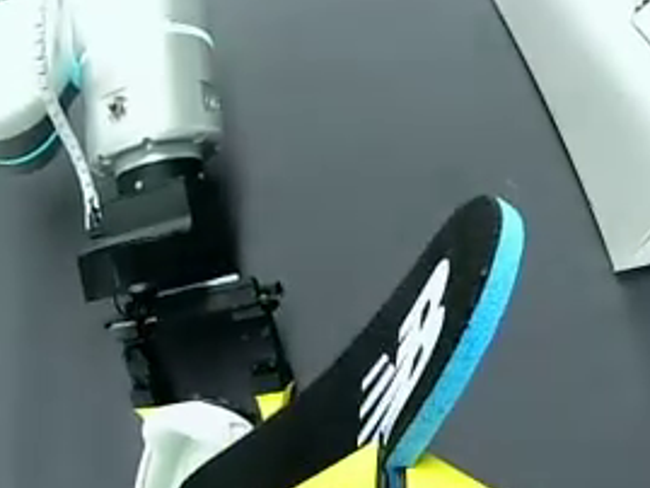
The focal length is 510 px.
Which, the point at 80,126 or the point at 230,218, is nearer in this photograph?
the point at 230,218

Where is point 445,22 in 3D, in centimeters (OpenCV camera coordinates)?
(12.6, -24.3, 50.6)

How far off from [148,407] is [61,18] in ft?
0.90

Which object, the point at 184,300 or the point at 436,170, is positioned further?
the point at 436,170

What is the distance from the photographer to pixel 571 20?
1.118 ft

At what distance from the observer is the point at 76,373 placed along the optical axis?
0.39 m

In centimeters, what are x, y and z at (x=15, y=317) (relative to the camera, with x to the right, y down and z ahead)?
(-30.4, 6.7, 42.5)

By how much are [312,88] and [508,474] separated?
0.39 m

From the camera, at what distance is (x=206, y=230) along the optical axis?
1.020 ft

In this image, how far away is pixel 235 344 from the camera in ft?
1.25

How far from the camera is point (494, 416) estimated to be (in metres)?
0.33

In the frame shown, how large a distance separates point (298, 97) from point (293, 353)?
0.25 metres

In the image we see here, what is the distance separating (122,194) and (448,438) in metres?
0.27

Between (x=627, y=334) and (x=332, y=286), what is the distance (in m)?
0.23

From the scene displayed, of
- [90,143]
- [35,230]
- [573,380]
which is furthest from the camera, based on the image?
[35,230]

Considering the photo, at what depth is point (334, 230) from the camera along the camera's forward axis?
1.351ft

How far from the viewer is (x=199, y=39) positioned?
0.31m

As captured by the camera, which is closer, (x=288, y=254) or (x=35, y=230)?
(x=288, y=254)

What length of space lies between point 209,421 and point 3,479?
0.28 m

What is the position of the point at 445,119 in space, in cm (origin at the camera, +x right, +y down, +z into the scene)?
(10.9, -11.5, 44.6)

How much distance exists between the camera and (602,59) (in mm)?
307

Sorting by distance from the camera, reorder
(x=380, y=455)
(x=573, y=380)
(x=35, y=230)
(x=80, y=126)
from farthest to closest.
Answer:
(x=80, y=126)
(x=35, y=230)
(x=573, y=380)
(x=380, y=455)

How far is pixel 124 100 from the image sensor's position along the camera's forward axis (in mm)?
291
